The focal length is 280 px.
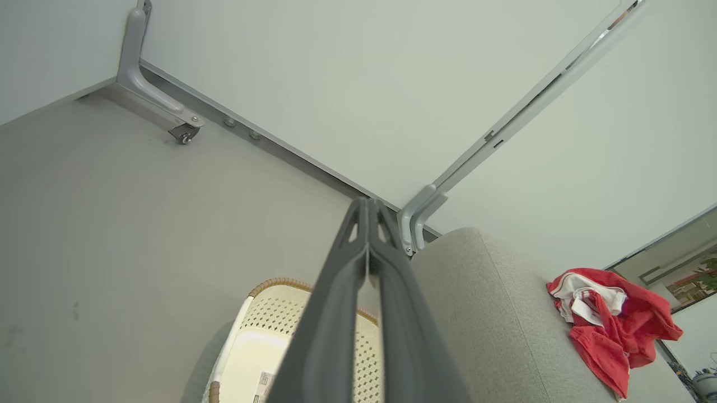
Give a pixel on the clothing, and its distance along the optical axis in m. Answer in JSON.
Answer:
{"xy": [610, 322], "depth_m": 0.483}

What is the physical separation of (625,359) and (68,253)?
968mm

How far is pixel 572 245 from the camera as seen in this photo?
1162 mm

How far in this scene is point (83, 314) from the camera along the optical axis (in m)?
0.395

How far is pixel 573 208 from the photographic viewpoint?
103.3 centimetres

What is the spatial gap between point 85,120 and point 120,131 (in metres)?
0.068

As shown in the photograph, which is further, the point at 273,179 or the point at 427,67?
the point at 273,179

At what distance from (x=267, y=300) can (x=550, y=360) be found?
48.5cm

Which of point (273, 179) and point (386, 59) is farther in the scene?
point (273, 179)

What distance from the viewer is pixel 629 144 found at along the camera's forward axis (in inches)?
34.14

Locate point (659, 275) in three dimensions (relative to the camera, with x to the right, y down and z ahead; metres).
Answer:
(4.214, 1.156, 3.624)

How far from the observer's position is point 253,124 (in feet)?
2.726

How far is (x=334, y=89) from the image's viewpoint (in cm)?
76.9

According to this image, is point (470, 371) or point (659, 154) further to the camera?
point (659, 154)

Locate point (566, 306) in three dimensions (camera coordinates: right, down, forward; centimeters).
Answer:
(41.9, 22.9, 53.9)

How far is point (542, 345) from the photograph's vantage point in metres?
0.457

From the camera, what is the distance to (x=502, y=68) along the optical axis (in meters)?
0.739

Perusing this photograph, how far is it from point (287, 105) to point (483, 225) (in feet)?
2.785
